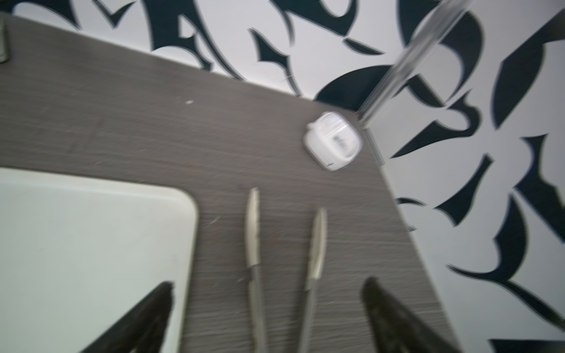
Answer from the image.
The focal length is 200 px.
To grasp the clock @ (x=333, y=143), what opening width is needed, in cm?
9.0 cm
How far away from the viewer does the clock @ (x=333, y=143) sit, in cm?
33.8 cm
